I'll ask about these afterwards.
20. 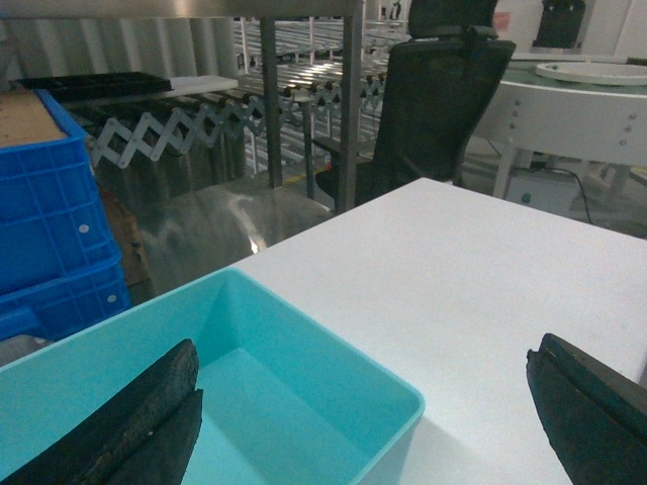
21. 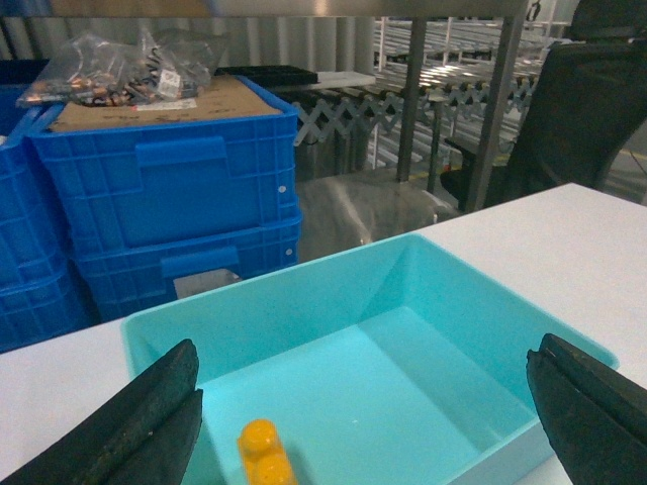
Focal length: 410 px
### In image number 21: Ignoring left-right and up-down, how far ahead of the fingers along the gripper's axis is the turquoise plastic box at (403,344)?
26.5 cm

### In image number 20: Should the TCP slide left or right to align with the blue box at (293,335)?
left

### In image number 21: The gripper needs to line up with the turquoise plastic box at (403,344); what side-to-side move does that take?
right: 7.0 cm

